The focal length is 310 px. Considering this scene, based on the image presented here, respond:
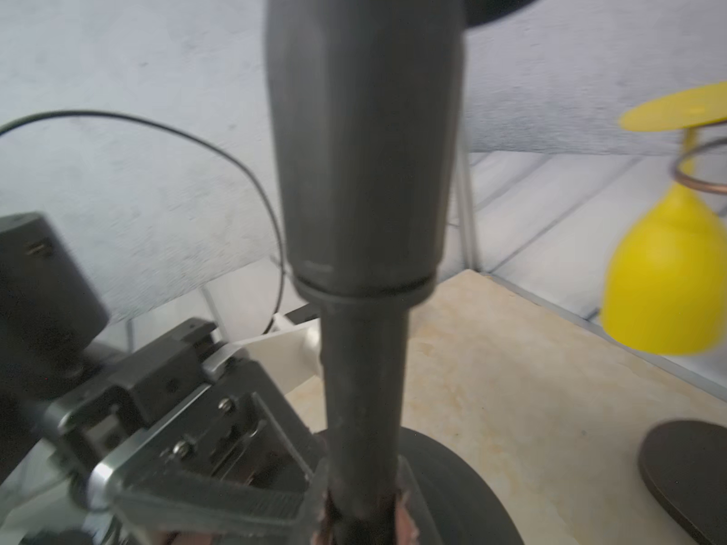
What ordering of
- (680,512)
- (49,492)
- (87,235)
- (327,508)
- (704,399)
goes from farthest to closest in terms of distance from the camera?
(49,492)
(87,235)
(704,399)
(680,512)
(327,508)

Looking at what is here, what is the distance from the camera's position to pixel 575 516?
0.305 m

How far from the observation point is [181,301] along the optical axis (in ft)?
1.752

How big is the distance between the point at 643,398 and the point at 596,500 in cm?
15.4

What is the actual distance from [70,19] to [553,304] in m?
0.811

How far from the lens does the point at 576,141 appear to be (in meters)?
0.446

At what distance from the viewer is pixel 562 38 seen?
0.416 meters

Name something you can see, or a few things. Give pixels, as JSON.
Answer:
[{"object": "hanging yellow glass", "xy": [670, 283]}]

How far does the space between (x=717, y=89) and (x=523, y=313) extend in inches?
16.49

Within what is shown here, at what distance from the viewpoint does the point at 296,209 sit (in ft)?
0.150

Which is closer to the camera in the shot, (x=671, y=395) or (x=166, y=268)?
(x=671, y=395)

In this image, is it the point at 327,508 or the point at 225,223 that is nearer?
the point at 327,508

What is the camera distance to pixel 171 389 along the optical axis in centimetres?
12.7

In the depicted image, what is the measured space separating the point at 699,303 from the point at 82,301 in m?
0.399

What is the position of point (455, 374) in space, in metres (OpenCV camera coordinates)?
(0.152, 0.159, 0.497)

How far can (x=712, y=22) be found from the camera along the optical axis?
0.301 metres

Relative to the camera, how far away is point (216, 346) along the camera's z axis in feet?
0.499

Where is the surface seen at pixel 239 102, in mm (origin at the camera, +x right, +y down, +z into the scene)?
(-189, -239, 481)
